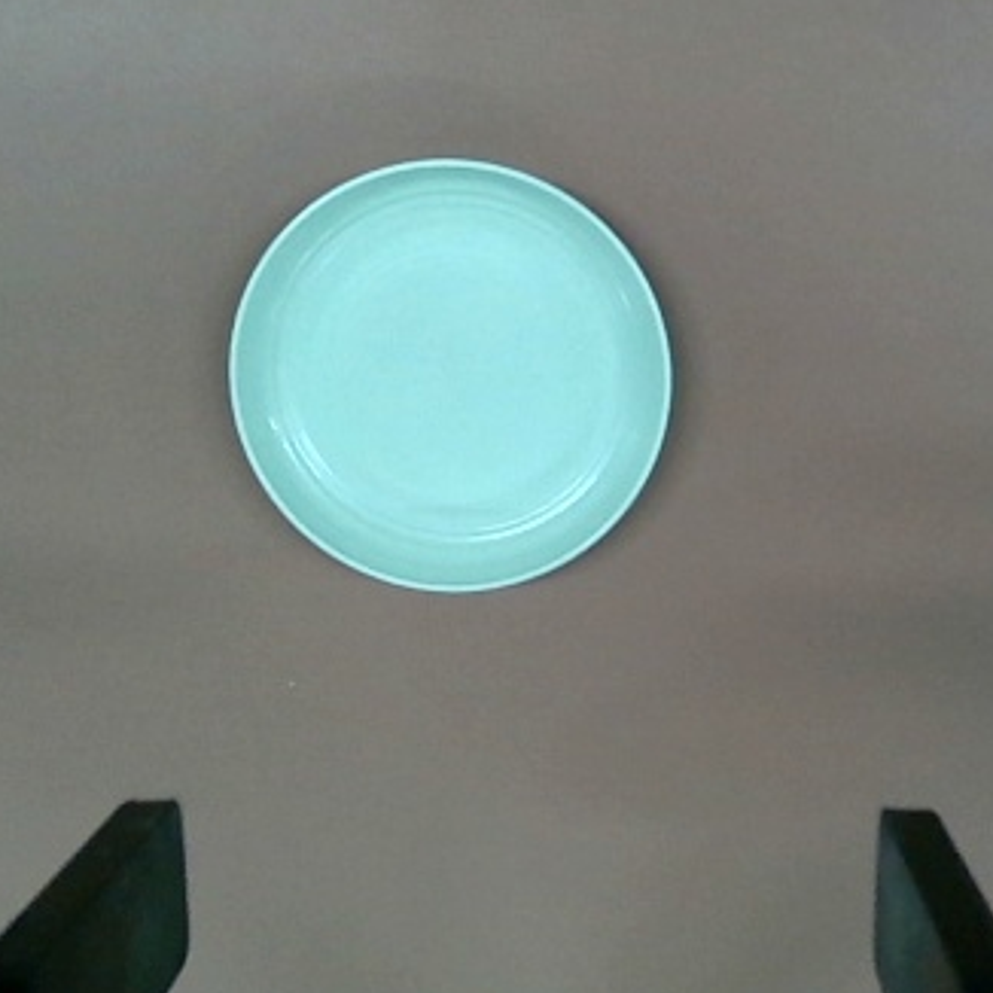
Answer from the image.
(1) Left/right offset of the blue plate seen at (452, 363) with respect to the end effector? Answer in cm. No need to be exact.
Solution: left: 6 centimeters
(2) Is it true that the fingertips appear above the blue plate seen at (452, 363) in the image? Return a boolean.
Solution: false
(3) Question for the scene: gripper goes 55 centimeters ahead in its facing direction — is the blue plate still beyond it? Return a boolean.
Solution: false
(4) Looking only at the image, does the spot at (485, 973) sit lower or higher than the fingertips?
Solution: lower
